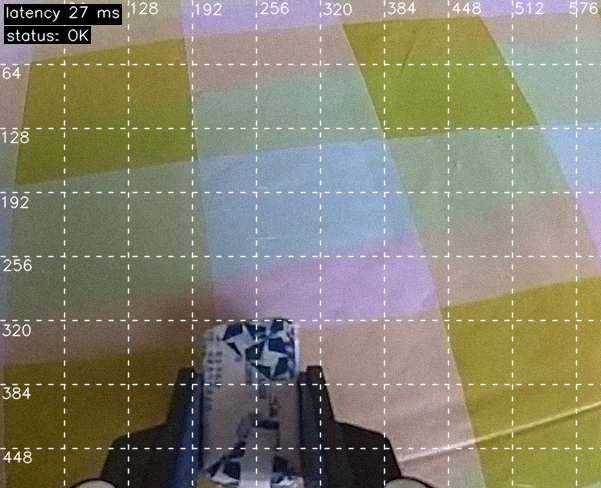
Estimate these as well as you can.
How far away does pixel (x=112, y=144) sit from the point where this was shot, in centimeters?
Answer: 16.7 cm
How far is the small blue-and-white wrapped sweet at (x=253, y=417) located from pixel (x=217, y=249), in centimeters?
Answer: 5.4 cm
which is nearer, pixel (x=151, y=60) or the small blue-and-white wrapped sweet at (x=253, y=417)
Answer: the small blue-and-white wrapped sweet at (x=253, y=417)
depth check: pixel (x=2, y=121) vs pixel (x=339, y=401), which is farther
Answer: pixel (x=2, y=121)
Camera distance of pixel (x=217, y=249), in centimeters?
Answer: 15.2 cm
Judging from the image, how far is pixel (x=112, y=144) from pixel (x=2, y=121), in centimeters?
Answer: 4.3 cm
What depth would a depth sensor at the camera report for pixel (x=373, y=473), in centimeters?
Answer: 8.7 cm
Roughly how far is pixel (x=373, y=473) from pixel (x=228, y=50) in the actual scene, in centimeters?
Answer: 15.0 cm
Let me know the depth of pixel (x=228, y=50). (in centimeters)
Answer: 19.0 cm
